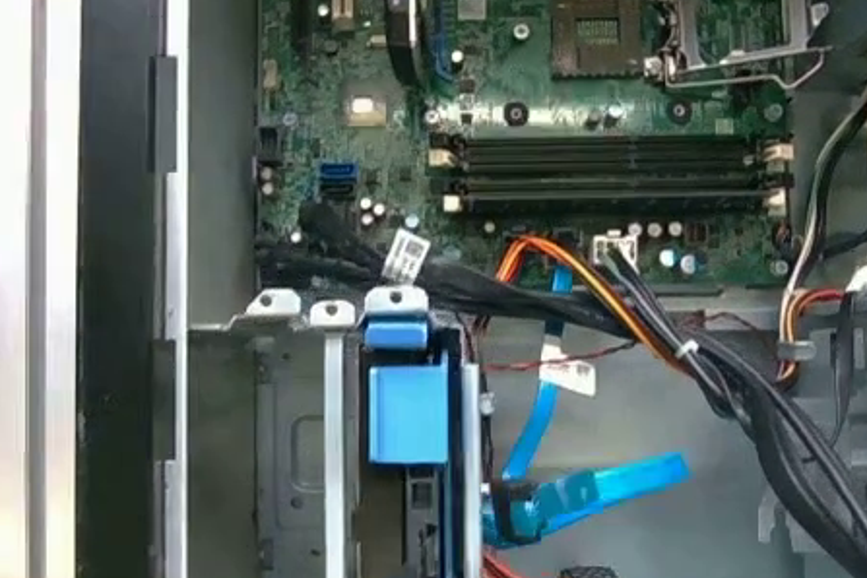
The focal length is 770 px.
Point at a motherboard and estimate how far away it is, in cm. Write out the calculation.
Position in the image: (604, 6)
Opposite edges: (260, 60), (736, 60)
Apparent span = 736 − 260 = 476 px
Real span ≈ 21.5 cm
Distance from the camera = focal length × real span ÷ apparent span = 770 × 21.5 ÷ 476 = 34.8 cm
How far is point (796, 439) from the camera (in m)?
0.268
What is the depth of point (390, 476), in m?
0.214
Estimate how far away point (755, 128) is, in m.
0.349
